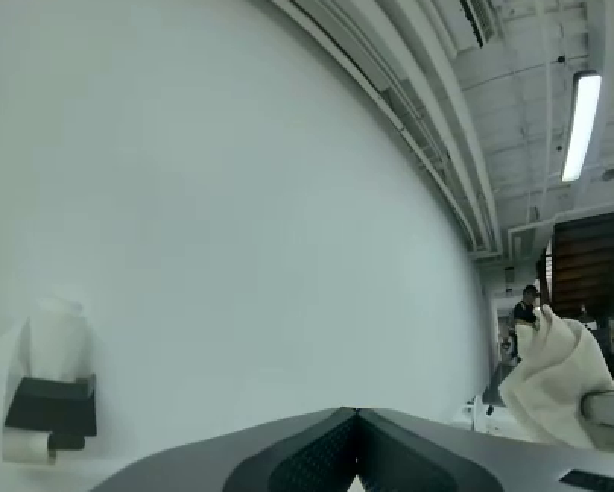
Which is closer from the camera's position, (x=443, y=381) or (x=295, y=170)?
(x=295, y=170)

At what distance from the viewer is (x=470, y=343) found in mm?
1936

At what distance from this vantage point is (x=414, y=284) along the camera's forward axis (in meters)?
1.21

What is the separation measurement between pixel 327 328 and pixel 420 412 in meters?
0.82

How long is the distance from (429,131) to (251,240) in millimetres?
1766

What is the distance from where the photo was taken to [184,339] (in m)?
0.41

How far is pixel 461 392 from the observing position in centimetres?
140.1

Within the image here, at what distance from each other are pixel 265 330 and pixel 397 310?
71.7 cm

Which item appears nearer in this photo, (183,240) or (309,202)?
(183,240)

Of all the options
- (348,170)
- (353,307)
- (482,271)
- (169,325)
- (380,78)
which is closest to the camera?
(169,325)

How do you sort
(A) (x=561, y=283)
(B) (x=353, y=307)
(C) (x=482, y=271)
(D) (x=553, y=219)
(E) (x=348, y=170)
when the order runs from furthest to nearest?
(C) (x=482, y=271)
(A) (x=561, y=283)
(D) (x=553, y=219)
(E) (x=348, y=170)
(B) (x=353, y=307)

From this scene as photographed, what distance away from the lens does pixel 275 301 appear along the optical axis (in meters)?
0.59

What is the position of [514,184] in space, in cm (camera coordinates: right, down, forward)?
(248.6, -90.0, 214.4)

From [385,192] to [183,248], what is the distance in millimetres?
1098

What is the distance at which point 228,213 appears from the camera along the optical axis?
57.7 cm

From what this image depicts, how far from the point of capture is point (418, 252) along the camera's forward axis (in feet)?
4.58

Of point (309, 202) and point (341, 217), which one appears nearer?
point (309, 202)

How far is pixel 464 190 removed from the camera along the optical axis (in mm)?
2098

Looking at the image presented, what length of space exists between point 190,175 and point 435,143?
1.90 metres

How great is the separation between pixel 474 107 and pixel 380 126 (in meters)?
0.95

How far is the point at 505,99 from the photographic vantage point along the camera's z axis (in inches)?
54.46

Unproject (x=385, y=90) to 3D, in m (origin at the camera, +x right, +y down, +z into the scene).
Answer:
(0.506, -1.148, 1.481)

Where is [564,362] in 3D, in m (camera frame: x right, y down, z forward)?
(0.221, 0.092, 0.103)
